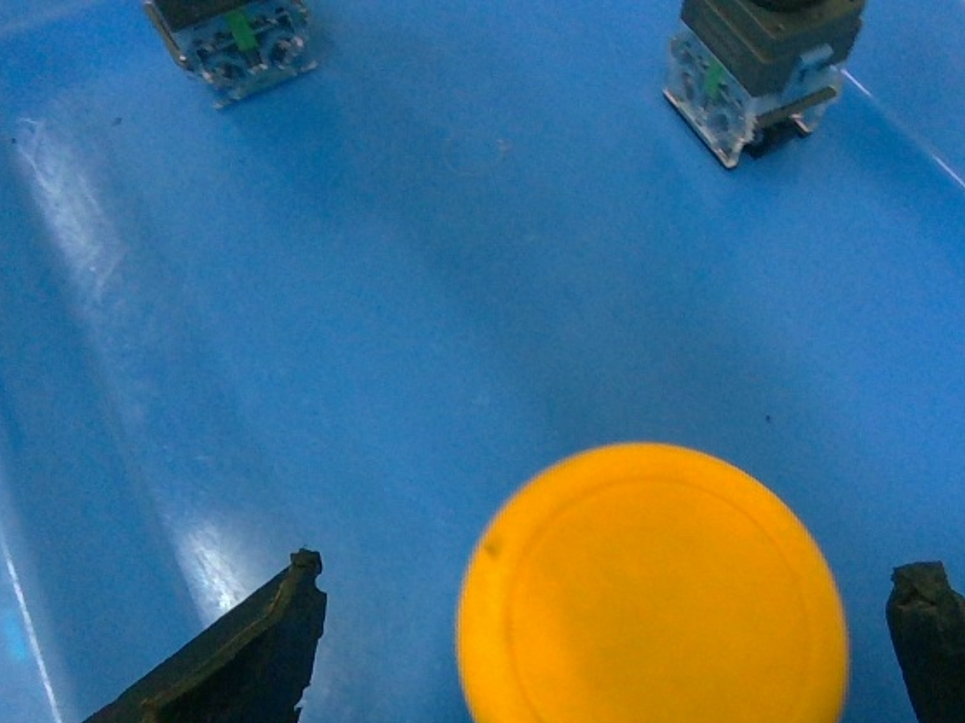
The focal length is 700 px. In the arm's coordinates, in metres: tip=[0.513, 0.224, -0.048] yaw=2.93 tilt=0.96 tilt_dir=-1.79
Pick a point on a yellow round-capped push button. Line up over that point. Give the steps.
Yellow round-capped push button: at (652, 632)
Going straight down, the gripper lands at: (598, 588)
Offset right in the picture ≈ 0.001 m
Offset up in the picture ≈ -0.011 m
Picture right, in the arm's axes = (cos(yaw), sin(yaw)) = (cos(2.93), sin(2.93)) = (-0.978, 0.210)
Picture up, in the arm's axes = (-sin(yaw), cos(yaw)) = (-0.210, -0.978)
Move = offset right × picture right + offset up × picture up = 0.001 × (-0.978, 0.210) + (-0.011) × (-0.210, -0.978) = (0.001, 0.011) m
New position = tip + move = (0.513, 0.224) + (0.001, 0.011) = (0.514, 0.235) m
Length of the move = √(0.001² + 0.011²) = 0.011 m
Already lined up (within 0.02 m)? 0.011 < 0.02, so yes
